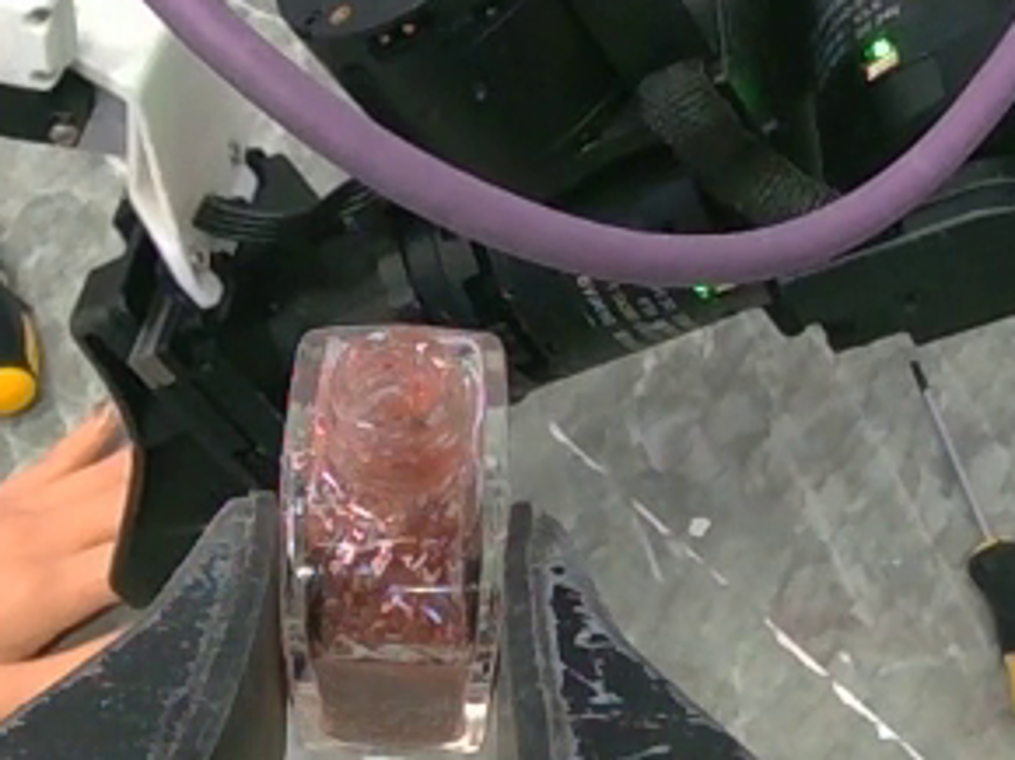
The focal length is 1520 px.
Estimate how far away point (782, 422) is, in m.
0.50
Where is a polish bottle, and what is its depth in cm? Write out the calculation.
Position in the image: (393, 530)
Edges: (395, 327), (395, 754)
Apparent size = 754 - 327 = 427 px
Actual size ≈ 4.1 cm
Depth = focal length * actual size / apparent size = 1520 * 4.1 / 427 = 14.6 cm
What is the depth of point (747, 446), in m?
0.49
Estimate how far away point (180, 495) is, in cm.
37.5
